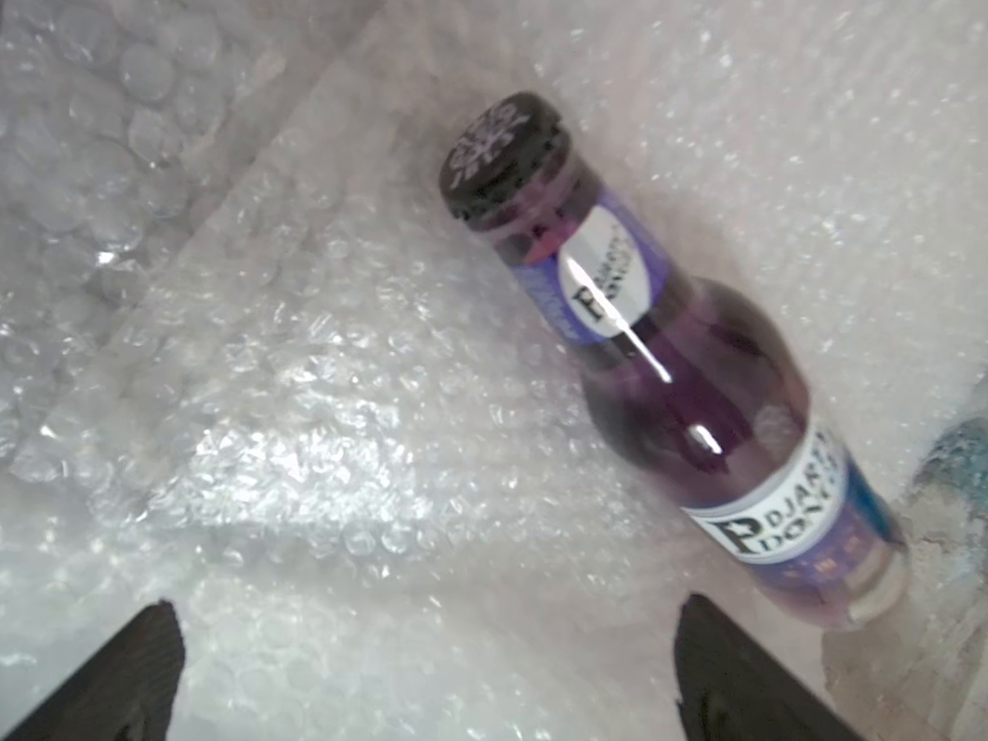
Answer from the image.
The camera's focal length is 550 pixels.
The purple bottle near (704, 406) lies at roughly 139 millimeters from the camera.
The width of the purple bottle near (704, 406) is 50 millimeters.
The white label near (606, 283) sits 125 millimeters from the camera.
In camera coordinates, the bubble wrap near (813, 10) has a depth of 174 millimeters.
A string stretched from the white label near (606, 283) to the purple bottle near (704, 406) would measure 43 millimeters.
